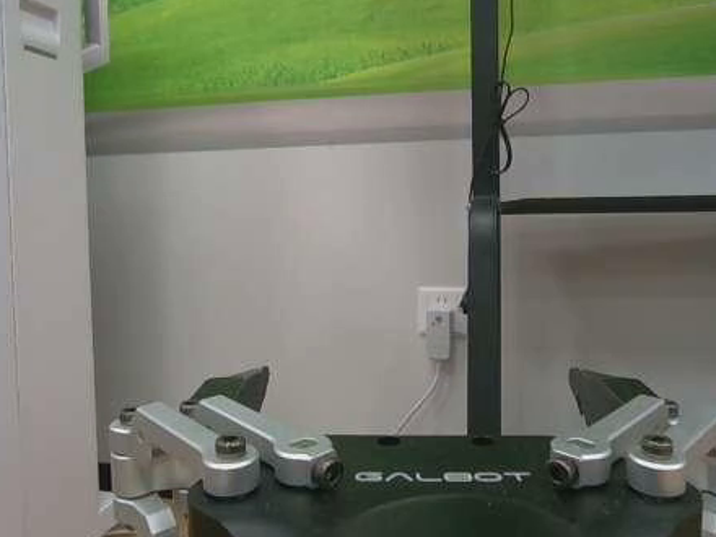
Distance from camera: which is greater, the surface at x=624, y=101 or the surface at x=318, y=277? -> surface at x=318, y=277
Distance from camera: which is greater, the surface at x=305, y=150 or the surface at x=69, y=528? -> surface at x=305, y=150
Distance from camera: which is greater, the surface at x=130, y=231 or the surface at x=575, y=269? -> surface at x=130, y=231
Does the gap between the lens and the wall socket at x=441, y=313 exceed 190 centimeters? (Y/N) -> N
